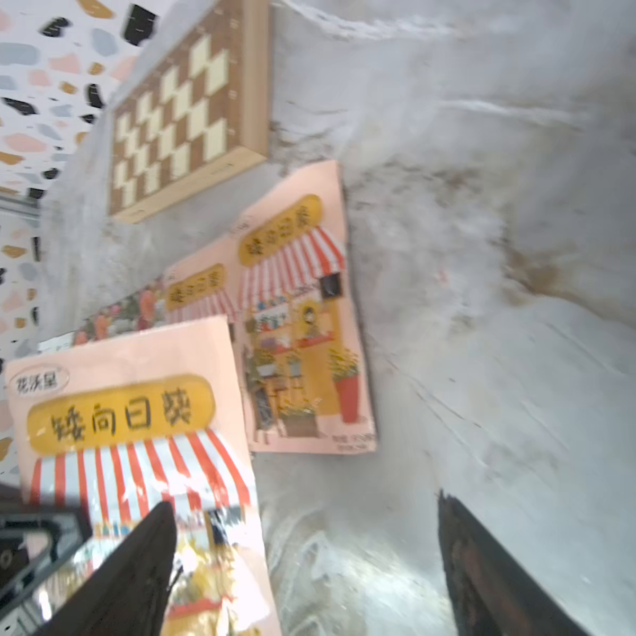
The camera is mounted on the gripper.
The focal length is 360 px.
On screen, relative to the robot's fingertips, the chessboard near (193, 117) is higher.
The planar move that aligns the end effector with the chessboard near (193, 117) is 9.8 centimetres left and 9.3 centimetres up.
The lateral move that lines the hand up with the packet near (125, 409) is 7.8 centimetres left.
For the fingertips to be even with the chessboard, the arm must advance 27.0 centimetres.
